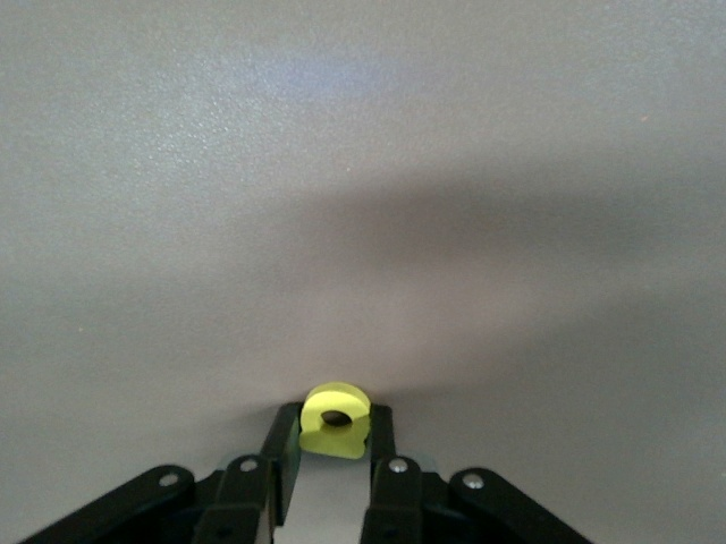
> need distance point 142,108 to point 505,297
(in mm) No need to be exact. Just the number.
133
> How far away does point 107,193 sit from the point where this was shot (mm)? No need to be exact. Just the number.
146
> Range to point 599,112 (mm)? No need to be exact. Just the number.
132
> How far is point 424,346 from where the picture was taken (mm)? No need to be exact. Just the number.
151
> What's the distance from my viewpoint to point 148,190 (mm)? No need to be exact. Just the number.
145
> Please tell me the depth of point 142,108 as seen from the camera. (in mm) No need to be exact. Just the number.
139
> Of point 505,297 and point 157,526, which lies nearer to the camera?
point 157,526
